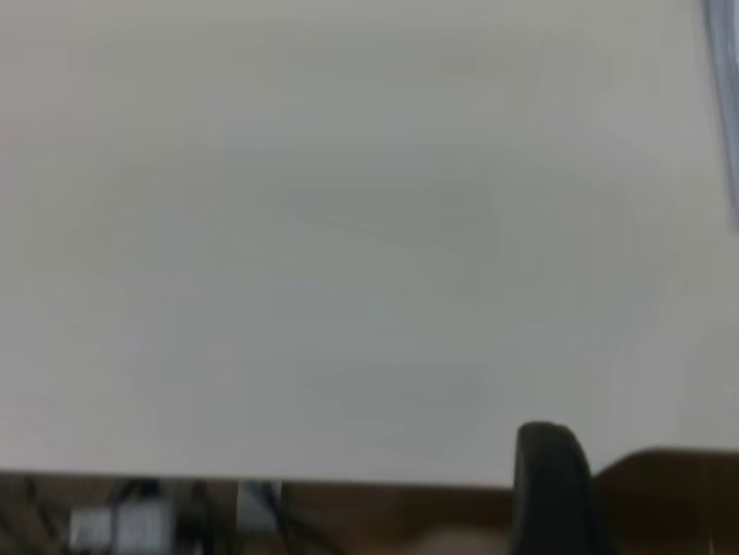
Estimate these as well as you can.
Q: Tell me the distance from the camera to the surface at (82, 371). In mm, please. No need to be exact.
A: Looks like 487 millimetres.
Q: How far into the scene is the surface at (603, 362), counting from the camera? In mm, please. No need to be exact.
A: About 479 millimetres.
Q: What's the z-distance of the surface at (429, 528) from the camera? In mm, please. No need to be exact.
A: Looks like 1212 millimetres.
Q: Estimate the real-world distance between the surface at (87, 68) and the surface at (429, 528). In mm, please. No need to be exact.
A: Around 860 millimetres, point to point.
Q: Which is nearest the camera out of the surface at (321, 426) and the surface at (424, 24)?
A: The surface at (321, 426), I think.
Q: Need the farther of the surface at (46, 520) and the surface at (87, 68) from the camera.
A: The surface at (46, 520).
